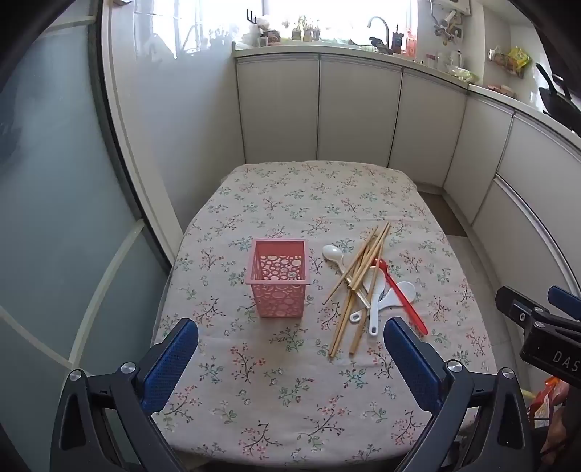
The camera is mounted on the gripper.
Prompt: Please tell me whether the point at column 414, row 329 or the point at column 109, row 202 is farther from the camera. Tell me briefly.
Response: Looks like the point at column 414, row 329.

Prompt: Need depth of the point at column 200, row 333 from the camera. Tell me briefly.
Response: 31 centimeters or so.

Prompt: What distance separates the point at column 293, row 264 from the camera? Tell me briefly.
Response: Maybe 34 centimeters.

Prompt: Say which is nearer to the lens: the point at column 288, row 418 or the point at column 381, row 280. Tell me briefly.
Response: I'd say the point at column 288, row 418.

